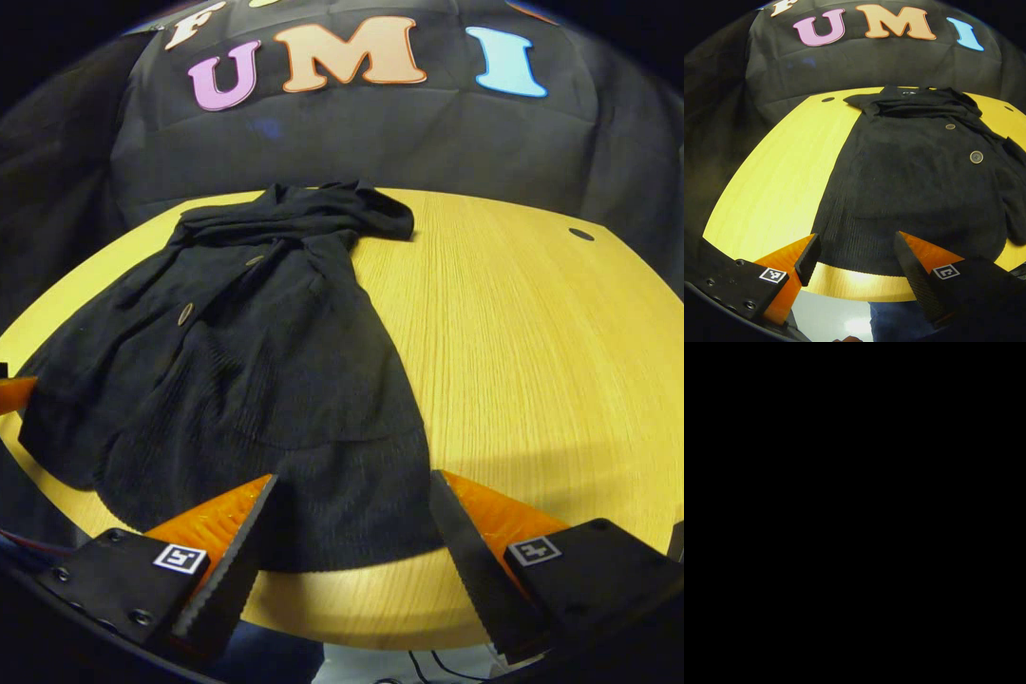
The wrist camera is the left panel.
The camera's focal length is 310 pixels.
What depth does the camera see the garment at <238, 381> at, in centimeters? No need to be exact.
Somewhere near 18 cm.
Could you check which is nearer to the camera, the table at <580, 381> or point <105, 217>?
The nearer one is the table at <580, 381>.
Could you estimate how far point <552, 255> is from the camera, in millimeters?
Looks like 352 mm.
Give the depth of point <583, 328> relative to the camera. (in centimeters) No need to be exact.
Roughly 22 cm from the viewpoint.
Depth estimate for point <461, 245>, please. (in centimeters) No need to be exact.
It's roughly 35 cm from the lens.
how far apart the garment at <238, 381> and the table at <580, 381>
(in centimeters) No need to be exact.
Estimated: 23 cm.
